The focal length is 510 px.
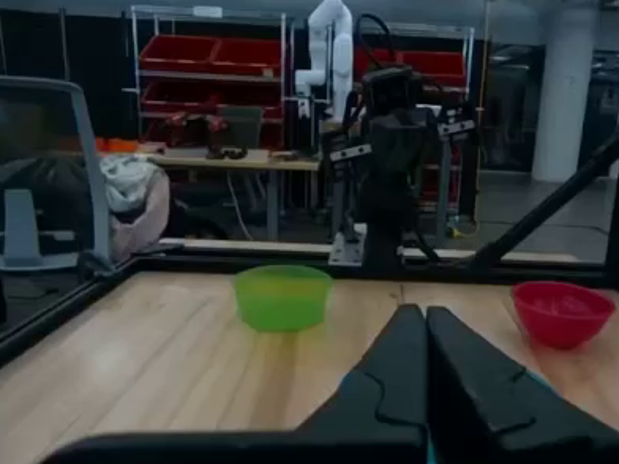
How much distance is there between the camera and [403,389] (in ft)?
0.222

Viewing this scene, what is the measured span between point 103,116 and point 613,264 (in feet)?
14.911

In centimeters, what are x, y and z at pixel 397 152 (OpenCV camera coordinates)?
(9.6, -8.6, 54.6)

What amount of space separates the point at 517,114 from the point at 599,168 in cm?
454.9

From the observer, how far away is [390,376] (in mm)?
72

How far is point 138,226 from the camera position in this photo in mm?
2162

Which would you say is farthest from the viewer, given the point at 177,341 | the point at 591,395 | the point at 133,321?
the point at 133,321

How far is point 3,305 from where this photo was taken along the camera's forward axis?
9.114 feet

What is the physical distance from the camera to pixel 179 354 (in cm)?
55.3

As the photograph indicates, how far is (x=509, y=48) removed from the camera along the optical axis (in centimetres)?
474.6

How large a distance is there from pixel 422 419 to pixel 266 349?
50.9cm

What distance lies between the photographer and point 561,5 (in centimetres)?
464.1

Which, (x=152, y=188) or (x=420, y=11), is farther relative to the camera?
(x=420, y=11)

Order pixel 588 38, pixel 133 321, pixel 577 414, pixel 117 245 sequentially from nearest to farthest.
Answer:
1. pixel 577 414
2. pixel 133 321
3. pixel 117 245
4. pixel 588 38

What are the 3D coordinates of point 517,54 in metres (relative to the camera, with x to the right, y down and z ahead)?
(2.014, -1.731, 4.744)

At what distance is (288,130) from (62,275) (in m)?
2.153

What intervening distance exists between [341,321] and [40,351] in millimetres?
318

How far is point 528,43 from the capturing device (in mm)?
4727

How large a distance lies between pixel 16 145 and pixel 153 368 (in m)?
1.825

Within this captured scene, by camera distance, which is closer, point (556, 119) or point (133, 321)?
point (133, 321)

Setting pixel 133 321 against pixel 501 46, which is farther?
pixel 501 46

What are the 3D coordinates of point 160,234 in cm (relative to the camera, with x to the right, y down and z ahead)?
(-61.8, 1.2, 229.1)

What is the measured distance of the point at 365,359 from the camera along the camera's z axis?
7.9 centimetres
